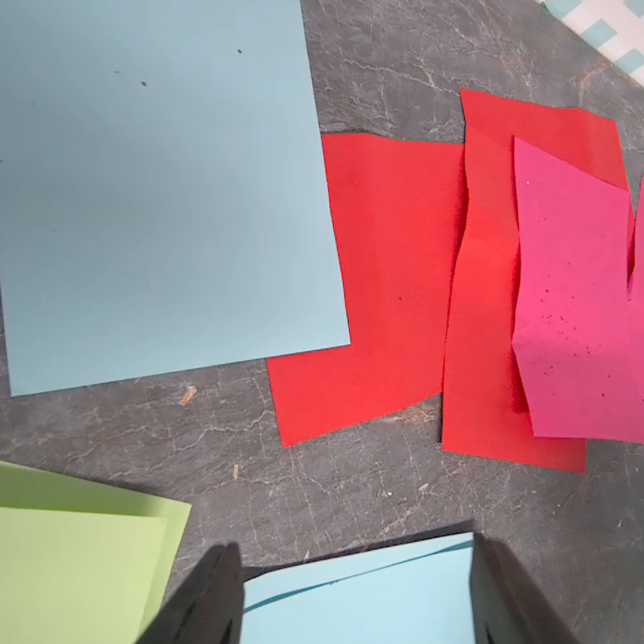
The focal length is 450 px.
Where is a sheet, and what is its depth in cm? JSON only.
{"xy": [399, 195], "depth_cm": 27.5}
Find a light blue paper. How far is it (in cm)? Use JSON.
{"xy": [166, 232], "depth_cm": 20.2}
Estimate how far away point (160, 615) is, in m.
0.073
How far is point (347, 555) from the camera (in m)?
0.227
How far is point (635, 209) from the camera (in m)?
0.428
